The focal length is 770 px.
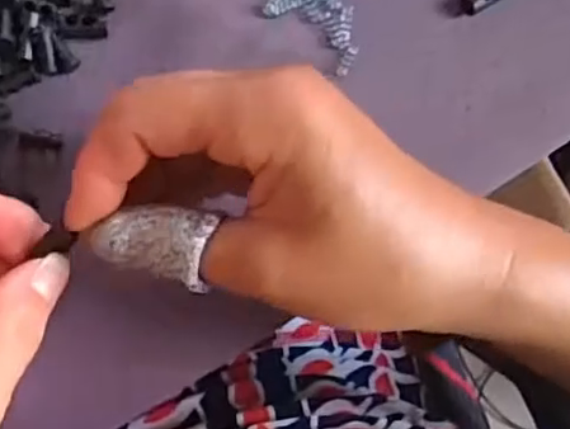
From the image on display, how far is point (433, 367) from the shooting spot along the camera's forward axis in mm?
441

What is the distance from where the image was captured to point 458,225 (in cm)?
22.8

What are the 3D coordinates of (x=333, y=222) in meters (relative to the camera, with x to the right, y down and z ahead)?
(0.013, 0.002, 0.213)

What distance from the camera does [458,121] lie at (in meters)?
0.332

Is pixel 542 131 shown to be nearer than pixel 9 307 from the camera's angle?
No

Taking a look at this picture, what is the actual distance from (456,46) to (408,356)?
17.5 cm

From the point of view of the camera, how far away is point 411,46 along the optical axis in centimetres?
33.0

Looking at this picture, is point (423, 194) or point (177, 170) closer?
point (423, 194)

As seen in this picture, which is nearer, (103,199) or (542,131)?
(103,199)

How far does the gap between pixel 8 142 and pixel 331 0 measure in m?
0.140

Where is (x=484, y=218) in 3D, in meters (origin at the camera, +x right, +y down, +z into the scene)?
(0.060, 0.001, 0.235)

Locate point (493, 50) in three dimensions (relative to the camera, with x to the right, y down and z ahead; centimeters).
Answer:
(8.7, -6.9, 33.3)

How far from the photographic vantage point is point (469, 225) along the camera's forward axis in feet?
0.754

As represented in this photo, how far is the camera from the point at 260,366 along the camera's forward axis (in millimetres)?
374

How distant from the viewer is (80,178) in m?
0.227

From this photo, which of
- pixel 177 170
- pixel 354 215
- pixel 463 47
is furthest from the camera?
pixel 463 47

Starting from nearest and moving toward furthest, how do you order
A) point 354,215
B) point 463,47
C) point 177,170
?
point 354,215 < point 177,170 < point 463,47

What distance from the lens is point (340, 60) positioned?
31.8 cm

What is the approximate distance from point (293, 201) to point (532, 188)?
1.623 ft

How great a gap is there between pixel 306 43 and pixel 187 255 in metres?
0.129

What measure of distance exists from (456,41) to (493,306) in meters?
0.141

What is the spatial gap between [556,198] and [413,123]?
14.96 inches

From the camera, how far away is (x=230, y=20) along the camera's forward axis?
311 millimetres
